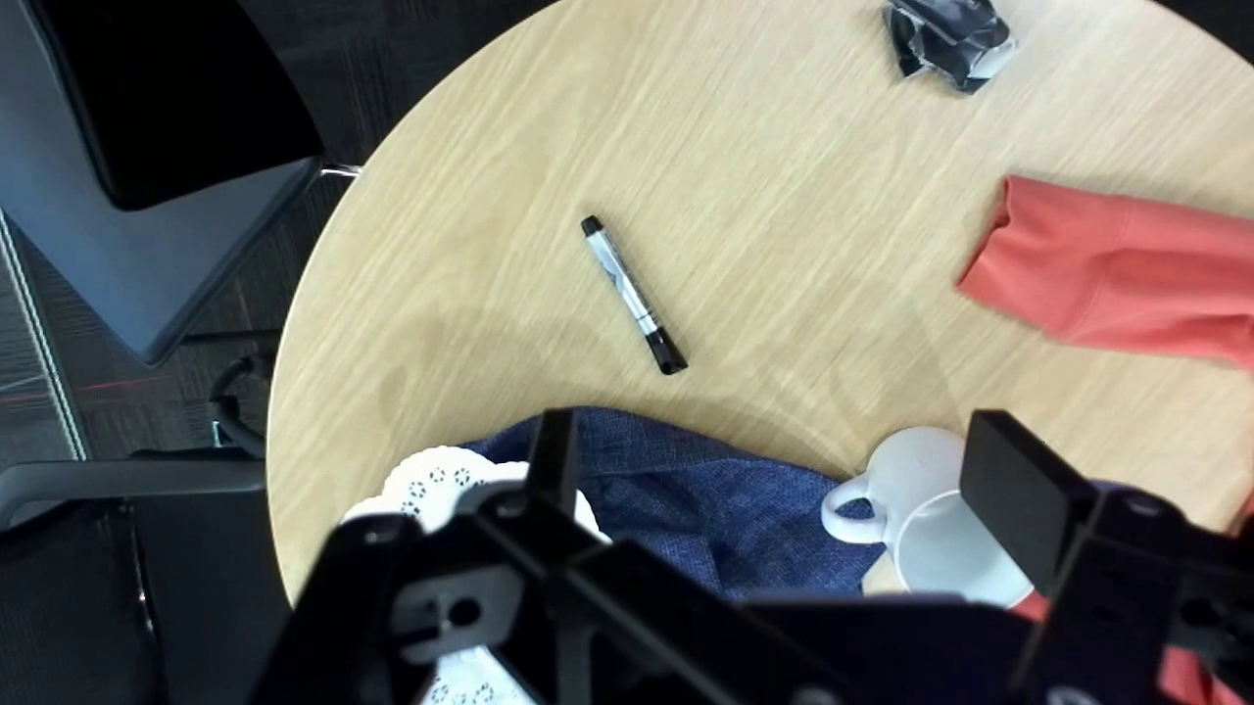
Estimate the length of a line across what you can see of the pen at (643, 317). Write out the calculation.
Actual span ≈ 13.4 cm
Edge pixels: (584, 220), (676, 371)
Span in pixels = √((676 - 584)² + (371 - 220)²) = 177 px
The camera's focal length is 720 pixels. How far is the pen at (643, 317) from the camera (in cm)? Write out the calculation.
Distance = focal length · actual span / span in pixels = 720 · 13.4 / 177 = 54.5 cm
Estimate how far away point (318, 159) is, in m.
0.769
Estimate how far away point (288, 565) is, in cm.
64.6
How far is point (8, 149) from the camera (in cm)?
79.0
